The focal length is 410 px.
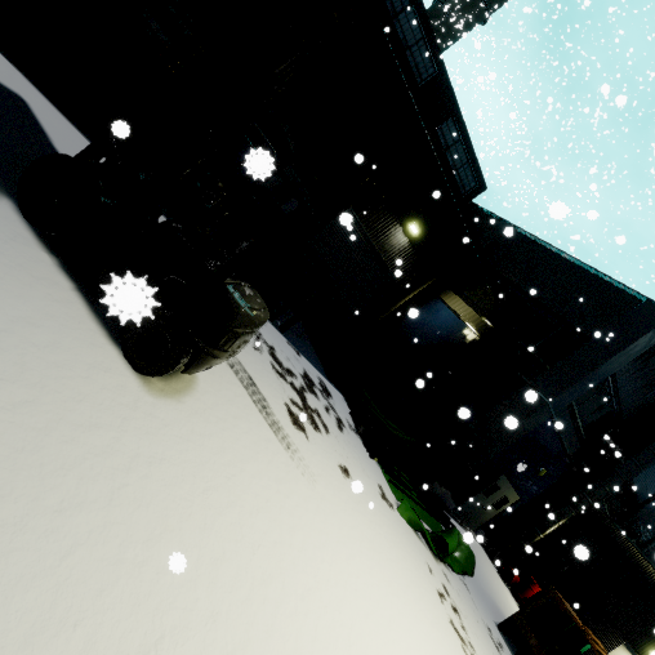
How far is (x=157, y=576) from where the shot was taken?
2.79m

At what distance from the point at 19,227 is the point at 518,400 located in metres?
14.4

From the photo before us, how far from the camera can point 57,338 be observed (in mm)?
3329

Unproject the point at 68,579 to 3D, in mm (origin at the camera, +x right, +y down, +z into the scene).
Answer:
(-1343, 1307, 2294)

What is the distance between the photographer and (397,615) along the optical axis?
575 centimetres

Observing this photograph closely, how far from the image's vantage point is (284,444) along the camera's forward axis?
604 cm

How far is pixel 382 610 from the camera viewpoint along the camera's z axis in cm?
543

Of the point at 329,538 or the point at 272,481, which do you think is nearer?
the point at 272,481

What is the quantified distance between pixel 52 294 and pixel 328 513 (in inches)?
170

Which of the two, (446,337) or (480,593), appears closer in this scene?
(480,593)

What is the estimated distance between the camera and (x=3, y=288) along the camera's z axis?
10.3 feet

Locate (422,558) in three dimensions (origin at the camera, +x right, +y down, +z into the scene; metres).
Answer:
(1.95, 4.69, 8.64)

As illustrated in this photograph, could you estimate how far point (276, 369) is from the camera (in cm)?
803

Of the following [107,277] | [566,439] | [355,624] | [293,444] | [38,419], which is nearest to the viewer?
[38,419]

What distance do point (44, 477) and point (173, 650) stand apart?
1.26 metres

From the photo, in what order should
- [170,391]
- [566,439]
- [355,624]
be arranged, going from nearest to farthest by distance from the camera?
[170,391], [355,624], [566,439]

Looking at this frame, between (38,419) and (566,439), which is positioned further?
(566,439)

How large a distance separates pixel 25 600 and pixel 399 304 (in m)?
17.8

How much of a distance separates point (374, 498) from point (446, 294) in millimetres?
12763

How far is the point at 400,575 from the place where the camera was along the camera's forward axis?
22.4 ft

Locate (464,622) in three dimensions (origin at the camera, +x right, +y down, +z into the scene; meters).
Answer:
(2.74, 5.81, 8.45)

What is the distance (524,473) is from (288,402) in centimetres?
1328

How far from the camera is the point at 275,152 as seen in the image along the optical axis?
8.37m
